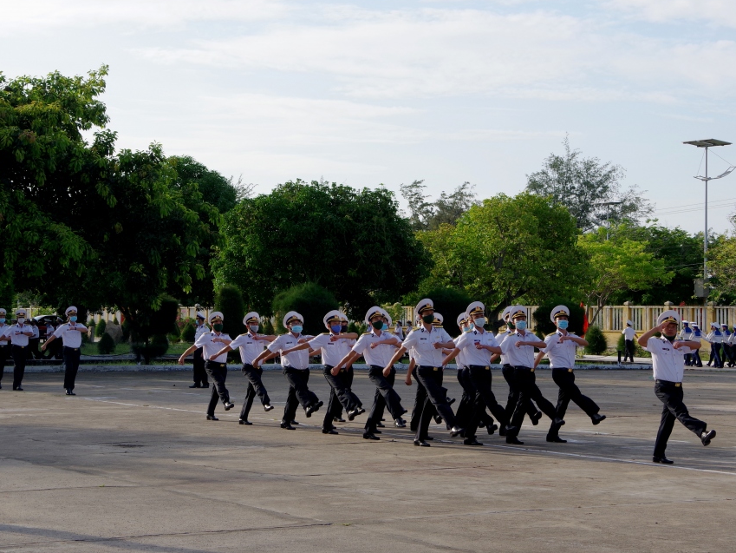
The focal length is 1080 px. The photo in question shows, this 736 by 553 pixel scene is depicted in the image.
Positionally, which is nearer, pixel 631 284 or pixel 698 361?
pixel 698 361

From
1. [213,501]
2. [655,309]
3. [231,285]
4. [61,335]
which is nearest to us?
[213,501]

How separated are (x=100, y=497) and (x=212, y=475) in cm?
181

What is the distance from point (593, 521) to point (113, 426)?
9562 millimetres

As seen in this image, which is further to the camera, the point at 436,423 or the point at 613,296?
the point at 613,296

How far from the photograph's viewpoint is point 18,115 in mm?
33029

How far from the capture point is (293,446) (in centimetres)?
1460

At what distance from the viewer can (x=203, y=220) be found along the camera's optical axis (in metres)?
57.4

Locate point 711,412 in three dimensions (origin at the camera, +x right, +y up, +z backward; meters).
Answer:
(6.69, -2.65, -21.53)

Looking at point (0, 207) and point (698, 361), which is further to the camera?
point (698, 361)

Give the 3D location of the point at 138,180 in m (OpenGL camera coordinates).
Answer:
(-7.52, 3.15, -35.18)

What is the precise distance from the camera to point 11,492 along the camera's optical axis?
33.4ft

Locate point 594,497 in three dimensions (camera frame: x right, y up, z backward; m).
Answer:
(2.15, -2.11, -10.49)

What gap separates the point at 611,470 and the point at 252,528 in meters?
5.32

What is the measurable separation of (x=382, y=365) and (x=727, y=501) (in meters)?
6.60

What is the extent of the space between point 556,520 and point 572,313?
115 feet

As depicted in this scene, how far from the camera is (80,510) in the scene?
30.3 feet

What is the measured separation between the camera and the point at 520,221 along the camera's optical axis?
162 feet

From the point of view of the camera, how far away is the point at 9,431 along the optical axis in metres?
15.8

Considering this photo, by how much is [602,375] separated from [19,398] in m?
20.5

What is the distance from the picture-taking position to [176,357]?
4311cm

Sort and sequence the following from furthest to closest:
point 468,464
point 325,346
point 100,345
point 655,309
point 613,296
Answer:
point 613,296, point 655,309, point 100,345, point 325,346, point 468,464

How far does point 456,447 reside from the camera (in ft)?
48.9
